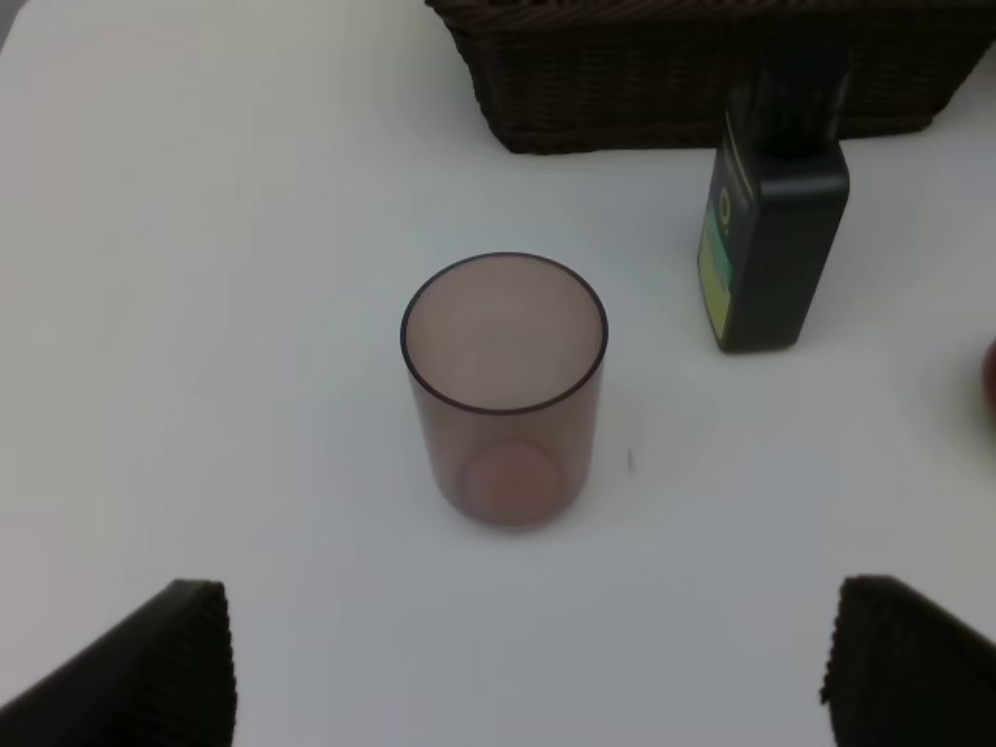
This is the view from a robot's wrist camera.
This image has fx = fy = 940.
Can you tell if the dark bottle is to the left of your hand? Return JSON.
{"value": false}
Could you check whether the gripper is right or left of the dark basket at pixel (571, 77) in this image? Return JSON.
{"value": "left"}
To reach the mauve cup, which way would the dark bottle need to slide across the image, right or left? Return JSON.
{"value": "left"}
